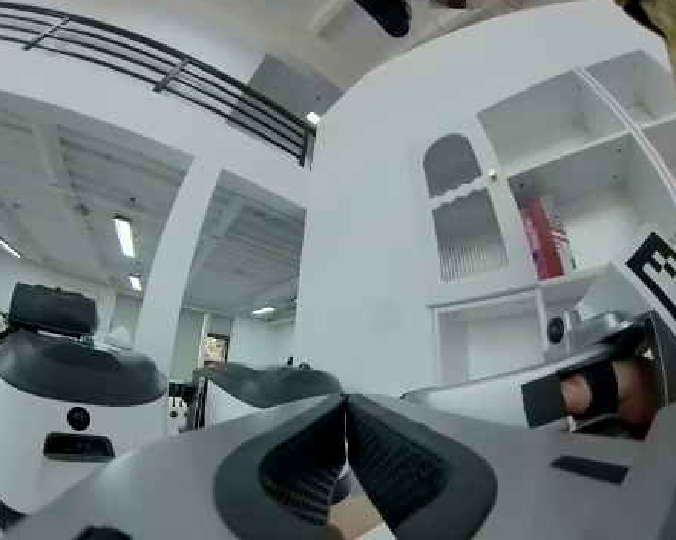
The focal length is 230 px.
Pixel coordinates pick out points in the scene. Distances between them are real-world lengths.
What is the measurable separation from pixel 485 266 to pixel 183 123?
196.5 cm

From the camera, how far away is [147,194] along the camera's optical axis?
1.901m

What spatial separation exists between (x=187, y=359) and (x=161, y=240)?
527.2 cm

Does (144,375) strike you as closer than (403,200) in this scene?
Yes

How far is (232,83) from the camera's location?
1.882 metres

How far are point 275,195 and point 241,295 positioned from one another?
11.848ft

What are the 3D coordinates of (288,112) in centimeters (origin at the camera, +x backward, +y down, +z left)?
(-231.5, -178.0, 55.2)

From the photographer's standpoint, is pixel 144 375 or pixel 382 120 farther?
pixel 382 120

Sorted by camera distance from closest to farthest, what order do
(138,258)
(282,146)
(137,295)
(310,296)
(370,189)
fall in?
(370,189) → (310,296) → (282,146) → (138,258) → (137,295)

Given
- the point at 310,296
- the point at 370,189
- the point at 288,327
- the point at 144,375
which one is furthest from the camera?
the point at 288,327

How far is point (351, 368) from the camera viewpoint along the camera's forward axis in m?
1.070

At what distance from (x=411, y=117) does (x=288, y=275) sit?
10.206 ft

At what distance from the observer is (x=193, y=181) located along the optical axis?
1308 mm

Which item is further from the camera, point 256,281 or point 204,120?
point 256,281

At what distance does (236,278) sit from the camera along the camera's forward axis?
3.988 metres

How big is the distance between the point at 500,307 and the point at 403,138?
45.74 inches

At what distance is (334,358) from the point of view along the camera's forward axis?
46.48 inches

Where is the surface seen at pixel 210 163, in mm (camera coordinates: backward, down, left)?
(-1418, -748, 880)

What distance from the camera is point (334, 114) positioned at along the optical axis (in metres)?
2.194

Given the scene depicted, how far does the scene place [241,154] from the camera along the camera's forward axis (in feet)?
5.281

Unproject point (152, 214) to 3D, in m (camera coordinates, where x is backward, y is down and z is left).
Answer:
(-2.092, -0.629, 2.008)

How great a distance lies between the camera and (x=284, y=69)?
8.868 feet

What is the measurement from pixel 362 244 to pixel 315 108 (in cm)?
324.4
